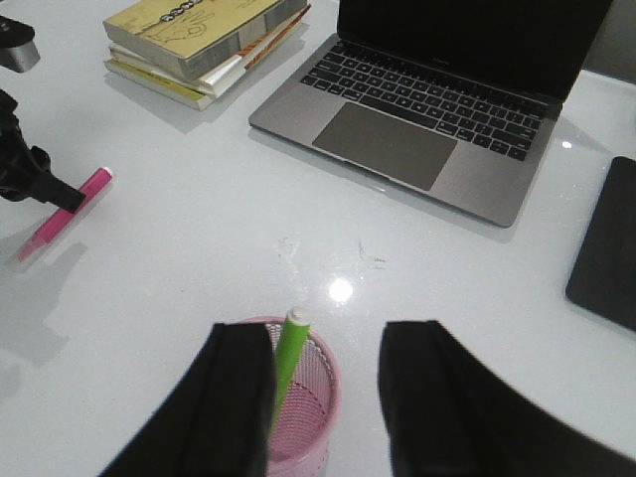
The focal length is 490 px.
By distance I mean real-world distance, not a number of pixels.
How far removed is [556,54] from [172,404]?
0.583m

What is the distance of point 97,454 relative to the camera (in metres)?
0.350

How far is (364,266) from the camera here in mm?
444

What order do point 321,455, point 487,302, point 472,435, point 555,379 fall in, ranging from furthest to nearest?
1. point 487,302
2. point 555,379
3. point 321,455
4. point 472,435

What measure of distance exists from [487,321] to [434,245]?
0.274 feet

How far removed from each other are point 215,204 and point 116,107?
198 mm

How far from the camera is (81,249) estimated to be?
455mm

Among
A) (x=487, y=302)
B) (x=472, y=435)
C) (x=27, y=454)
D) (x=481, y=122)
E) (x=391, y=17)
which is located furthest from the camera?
(x=391, y=17)

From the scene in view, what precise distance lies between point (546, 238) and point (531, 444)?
438 mm

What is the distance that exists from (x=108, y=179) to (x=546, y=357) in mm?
434

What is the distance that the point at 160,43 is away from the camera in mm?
542

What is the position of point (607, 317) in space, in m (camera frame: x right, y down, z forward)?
(0.245, 0.076, 0.413)

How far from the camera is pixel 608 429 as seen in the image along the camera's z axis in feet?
1.183

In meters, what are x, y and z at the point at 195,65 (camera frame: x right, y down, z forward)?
(-0.130, -0.177, 0.536)

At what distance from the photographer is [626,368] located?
0.389m

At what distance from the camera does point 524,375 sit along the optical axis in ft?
1.263

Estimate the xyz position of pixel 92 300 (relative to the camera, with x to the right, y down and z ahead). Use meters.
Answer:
(-0.190, 0.063, 0.423)

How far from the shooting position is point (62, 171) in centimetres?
51.4

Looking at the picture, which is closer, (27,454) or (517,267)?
(27,454)

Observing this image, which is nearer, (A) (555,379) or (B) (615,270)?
(A) (555,379)

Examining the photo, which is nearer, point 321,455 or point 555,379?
point 321,455

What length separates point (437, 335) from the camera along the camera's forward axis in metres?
0.107

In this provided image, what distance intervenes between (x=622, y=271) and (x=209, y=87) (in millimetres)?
455
